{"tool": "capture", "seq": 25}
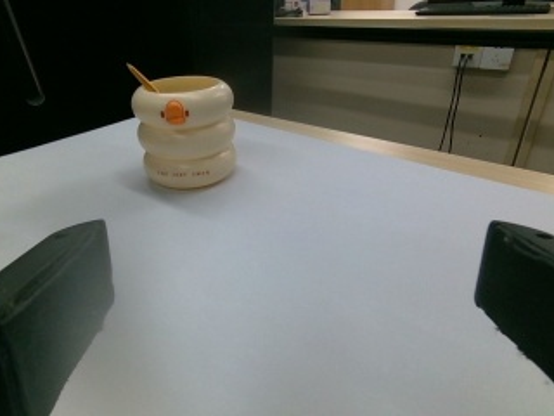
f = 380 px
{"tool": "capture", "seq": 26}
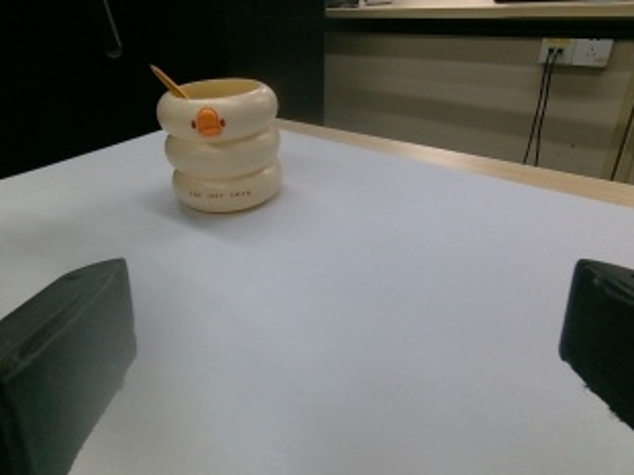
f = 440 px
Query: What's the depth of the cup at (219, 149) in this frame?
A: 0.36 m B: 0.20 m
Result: A
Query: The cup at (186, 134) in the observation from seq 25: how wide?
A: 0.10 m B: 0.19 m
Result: A
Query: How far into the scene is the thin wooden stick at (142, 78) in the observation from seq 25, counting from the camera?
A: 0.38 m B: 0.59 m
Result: A
